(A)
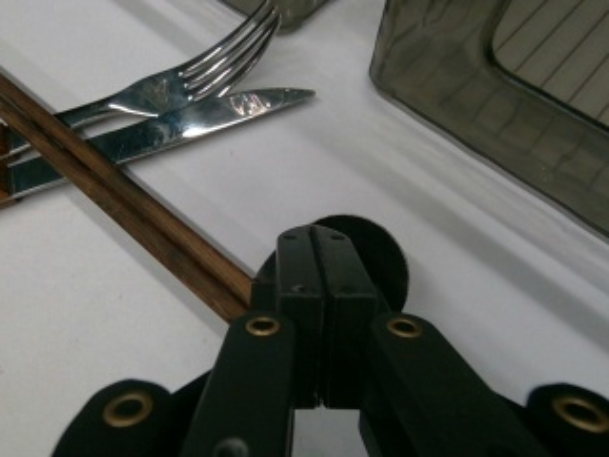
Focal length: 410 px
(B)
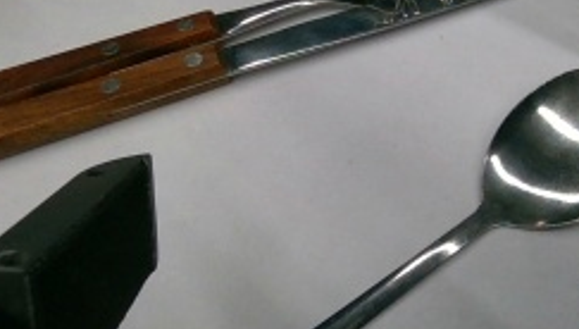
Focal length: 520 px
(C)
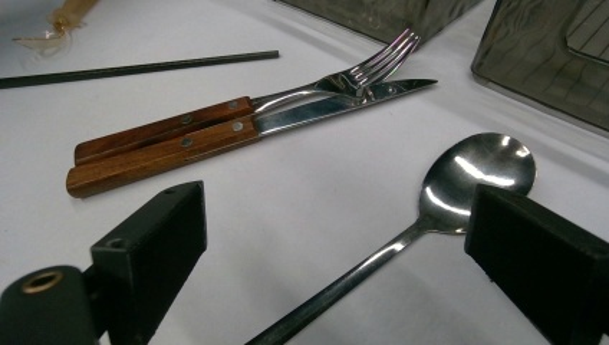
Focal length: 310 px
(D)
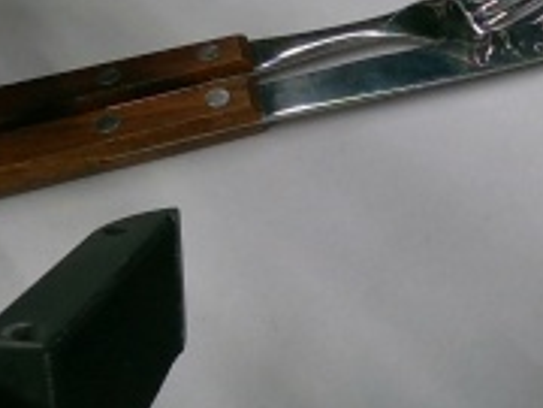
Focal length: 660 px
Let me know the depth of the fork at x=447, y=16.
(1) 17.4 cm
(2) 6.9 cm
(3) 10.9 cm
(1) 17.4 cm
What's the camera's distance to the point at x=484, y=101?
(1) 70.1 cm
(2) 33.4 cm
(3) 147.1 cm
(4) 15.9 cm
(4) 15.9 cm
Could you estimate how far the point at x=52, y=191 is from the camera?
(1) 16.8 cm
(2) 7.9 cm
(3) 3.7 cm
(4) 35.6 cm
(1) 16.8 cm
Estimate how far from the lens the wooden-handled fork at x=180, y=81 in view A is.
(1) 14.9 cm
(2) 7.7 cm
(1) 14.9 cm
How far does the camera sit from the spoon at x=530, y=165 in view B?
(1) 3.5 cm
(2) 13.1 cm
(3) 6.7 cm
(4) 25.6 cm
(2) 13.1 cm
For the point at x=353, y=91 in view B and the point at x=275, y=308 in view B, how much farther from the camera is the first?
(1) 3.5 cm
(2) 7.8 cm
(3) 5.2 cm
(1) 3.5 cm
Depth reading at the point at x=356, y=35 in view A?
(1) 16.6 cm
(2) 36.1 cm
(1) 16.6 cm
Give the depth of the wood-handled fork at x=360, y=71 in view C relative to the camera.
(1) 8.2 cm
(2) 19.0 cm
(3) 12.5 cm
(2) 19.0 cm
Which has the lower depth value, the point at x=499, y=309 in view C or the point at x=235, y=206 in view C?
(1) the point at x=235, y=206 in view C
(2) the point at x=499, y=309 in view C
(2) the point at x=499, y=309 in view C
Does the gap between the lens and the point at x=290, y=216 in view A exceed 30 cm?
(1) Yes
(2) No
(2) No
